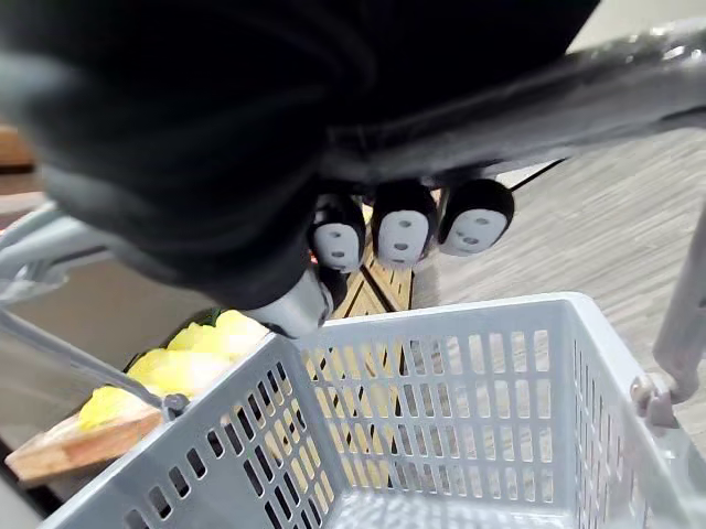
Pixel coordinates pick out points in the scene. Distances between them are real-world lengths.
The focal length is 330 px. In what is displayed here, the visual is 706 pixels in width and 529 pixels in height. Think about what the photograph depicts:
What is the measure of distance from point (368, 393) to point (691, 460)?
0.763 feet

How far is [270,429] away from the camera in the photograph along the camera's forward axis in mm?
285

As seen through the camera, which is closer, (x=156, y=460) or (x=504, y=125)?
(x=504, y=125)

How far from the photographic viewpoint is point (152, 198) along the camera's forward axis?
5.1cm

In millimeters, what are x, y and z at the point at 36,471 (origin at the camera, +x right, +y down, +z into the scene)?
(-697, 440, 736)

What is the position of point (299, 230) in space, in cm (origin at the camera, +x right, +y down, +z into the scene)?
(-0.9, -1.0, 7.0)

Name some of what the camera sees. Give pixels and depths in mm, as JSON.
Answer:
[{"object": "handle", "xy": [619, 77], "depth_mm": 47}]

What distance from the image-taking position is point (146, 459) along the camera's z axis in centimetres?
20.1

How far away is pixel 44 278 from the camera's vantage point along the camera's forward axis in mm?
88

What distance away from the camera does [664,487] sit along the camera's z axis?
3.38 inches

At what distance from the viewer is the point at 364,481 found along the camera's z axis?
32.9 centimetres

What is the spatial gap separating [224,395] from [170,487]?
0.218ft

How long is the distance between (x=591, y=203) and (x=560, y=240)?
26.9 cm

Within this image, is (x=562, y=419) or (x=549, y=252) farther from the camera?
(x=549, y=252)

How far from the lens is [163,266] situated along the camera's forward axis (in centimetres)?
6.2

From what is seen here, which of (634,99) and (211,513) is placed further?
(211,513)

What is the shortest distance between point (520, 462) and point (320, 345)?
0.616ft

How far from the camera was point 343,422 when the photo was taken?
322 millimetres
